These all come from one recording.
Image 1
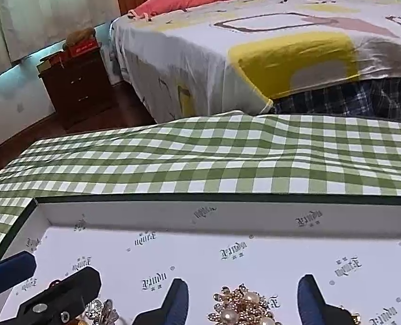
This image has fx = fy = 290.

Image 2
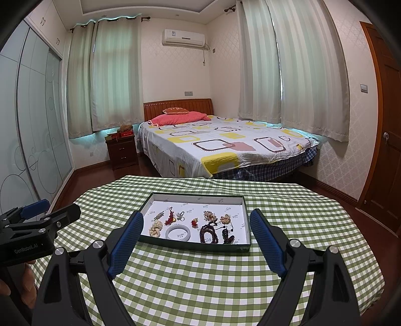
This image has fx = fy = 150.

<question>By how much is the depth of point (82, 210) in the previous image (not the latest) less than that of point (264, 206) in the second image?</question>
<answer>24.3 cm</answer>
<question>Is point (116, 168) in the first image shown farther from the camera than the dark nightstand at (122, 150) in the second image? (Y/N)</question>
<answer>N</answer>
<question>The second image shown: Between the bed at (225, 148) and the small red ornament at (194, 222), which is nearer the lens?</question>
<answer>the small red ornament</answer>
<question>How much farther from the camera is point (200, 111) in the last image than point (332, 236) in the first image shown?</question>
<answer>265.2 cm</answer>
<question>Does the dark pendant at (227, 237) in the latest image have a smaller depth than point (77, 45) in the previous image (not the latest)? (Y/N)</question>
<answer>Y</answer>
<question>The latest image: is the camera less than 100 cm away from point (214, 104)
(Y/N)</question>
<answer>N</answer>
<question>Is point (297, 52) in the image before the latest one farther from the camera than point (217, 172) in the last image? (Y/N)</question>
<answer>N</answer>
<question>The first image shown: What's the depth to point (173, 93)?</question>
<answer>approximately 67.5 cm</answer>
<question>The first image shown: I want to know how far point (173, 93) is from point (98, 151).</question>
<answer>approximately 35.1 cm</answer>
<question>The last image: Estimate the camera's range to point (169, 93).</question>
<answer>approximately 251.1 cm</answer>
